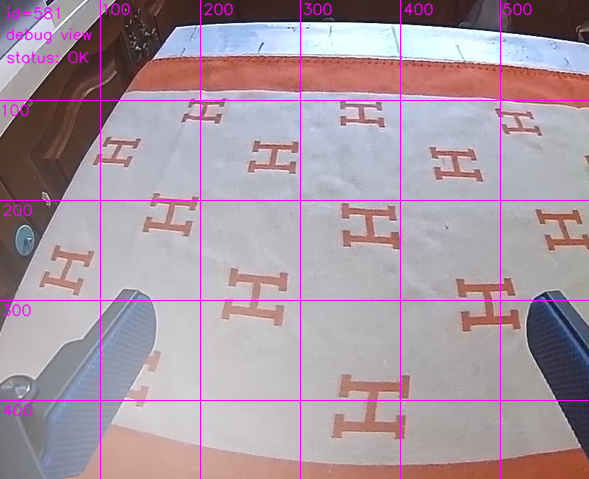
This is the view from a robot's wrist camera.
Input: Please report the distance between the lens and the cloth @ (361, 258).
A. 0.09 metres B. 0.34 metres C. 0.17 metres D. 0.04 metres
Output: B
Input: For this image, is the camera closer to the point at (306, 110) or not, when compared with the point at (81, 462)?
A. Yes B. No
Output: B
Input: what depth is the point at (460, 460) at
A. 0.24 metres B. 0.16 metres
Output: A
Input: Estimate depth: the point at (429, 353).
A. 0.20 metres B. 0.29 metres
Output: B
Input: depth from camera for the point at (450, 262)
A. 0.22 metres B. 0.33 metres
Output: B
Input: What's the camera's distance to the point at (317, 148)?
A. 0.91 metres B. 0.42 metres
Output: B
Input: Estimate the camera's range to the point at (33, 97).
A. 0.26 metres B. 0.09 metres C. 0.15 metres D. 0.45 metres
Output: D
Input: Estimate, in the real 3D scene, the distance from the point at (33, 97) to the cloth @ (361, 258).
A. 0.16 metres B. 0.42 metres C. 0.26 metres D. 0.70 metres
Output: B
